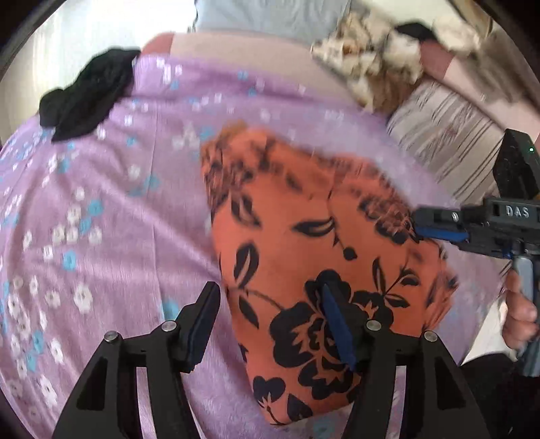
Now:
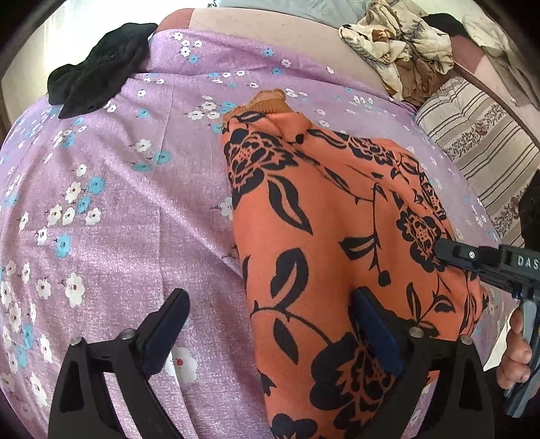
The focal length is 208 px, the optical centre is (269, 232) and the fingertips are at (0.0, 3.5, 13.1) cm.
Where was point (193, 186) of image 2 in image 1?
[180, 207]
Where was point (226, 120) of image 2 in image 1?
[203, 147]
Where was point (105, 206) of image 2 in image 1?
[105, 226]
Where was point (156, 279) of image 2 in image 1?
[154, 284]
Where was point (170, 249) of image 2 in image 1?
[164, 260]
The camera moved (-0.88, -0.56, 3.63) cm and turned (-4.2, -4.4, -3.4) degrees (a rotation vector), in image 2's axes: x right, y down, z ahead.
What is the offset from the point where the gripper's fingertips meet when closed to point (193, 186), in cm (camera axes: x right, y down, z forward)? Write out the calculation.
Match in image 1: (180, 207)
Lens distortion: small
Corrected for the turn = (180, 207) rotated by (4.2, 4.4, 3.4) degrees = (199, 188)
Disparity in x = 199 - 193 = 6 px, too small to triangulate
Depth by eye: about 17.6 cm
Right of the camera: about -6.8 cm
Down from the camera: about -4.1 cm
Offset = (right, down, depth) - fingertips = (-6.8, -4.1, 17.6) - (0.0, 3.5, 13.1) = (-6.8, -7.6, 4.5) cm
If I closed now, would that point be between the fingertips? no
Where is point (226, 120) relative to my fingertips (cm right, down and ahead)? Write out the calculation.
Match in image 1: (203, 147)
Lens distortion: too large to triangulate
Depth by eye: about 17.8 cm
Right of the camera: about -4.2 cm
Down from the camera: about -10.9 cm
Offset = (right, down, depth) - fingertips = (-4.2, -10.9, 17.8) - (0.0, 3.5, 13.1) = (-4.2, -14.4, 4.7) cm
If I closed now, would that point be between the fingertips? no
